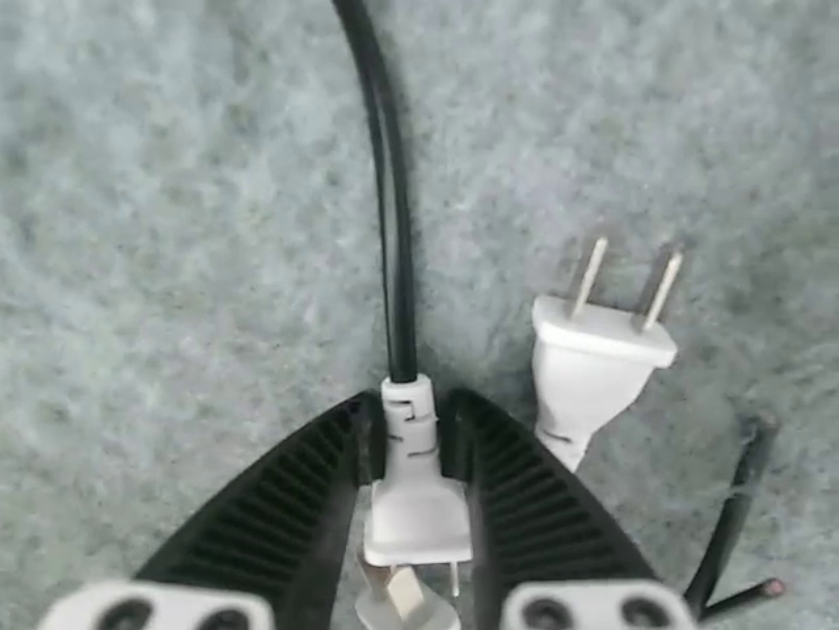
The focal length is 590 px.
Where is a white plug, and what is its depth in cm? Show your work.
Pixel: (595, 353)
Edges: (554, 296), (646, 380)
Size in the image = sqrt((646 - 554)^2 + (380 - 296)^2) = 125 px
Physical size: about 2.5 cm
Depth = focal length * physical size / size in the image = 590 * 2.5 / 125 = 11.8 cm
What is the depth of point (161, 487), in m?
0.130
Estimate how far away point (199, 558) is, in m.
0.084
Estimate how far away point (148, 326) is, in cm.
11.3
